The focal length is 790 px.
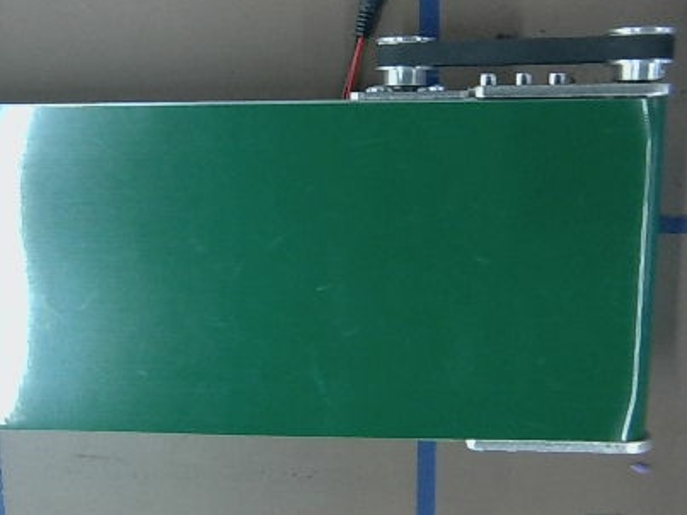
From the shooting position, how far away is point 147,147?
0.341 metres

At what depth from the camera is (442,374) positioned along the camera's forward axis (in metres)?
0.358

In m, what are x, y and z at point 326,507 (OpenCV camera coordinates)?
(-0.010, 0.139, 0.442)

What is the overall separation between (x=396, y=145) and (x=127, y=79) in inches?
6.01

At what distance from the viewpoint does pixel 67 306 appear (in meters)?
0.354

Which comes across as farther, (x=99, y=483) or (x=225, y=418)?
(x=99, y=483)

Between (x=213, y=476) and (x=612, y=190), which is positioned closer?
(x=612, y=190)

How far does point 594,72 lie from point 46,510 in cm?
36.9

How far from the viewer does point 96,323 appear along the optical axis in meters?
0.355

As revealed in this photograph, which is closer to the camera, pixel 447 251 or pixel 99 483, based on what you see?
pixel 447 251

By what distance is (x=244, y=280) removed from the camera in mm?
351

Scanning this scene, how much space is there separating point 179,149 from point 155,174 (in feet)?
0.052

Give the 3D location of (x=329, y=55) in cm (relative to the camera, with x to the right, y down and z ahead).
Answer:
(-0.7, -10.2, 39.8)

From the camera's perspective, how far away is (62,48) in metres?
0.395

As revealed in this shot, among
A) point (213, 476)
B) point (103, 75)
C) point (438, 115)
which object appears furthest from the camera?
point (213, 476)

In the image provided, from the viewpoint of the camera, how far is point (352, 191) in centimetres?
34.4

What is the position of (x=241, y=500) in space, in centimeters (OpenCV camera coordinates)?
(-5.7, 13.6, 44.1)

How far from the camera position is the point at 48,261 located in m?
0.350

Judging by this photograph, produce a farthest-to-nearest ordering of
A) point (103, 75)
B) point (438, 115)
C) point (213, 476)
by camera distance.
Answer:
point (213, 476)
point (103, 75)
point (438, 115)

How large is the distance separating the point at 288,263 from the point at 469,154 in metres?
0.091

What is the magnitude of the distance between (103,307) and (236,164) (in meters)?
0.090

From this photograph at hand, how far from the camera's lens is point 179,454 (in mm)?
436

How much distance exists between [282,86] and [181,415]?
6.73 inches
